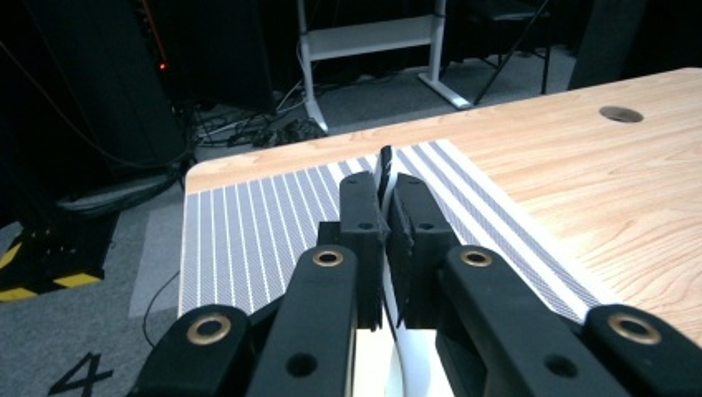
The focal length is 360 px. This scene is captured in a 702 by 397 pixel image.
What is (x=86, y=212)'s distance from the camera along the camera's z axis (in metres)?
1.327

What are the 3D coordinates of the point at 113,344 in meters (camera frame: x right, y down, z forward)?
(-0.638, 0.393, 0.957)

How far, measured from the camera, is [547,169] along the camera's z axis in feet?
1.255

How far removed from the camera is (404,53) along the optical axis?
229.4cm

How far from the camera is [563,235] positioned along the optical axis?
0.307m

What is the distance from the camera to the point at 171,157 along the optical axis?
4.856ft

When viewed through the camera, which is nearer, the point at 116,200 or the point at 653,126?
the point at 653,126

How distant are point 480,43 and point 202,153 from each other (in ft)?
5.890

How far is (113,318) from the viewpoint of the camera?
102.5 cm

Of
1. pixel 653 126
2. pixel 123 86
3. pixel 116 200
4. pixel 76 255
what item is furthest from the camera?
pixel 116 200

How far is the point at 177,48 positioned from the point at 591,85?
74.21 inches

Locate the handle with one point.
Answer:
(384, 169)

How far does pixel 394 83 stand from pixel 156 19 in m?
1.303

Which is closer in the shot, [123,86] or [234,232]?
[234,232]

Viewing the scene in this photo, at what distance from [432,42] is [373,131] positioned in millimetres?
1754

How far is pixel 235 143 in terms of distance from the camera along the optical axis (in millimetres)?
1778

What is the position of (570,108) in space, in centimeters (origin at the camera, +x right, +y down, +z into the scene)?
(30.0, -12.4, 48.9)

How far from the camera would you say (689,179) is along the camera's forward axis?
358mm
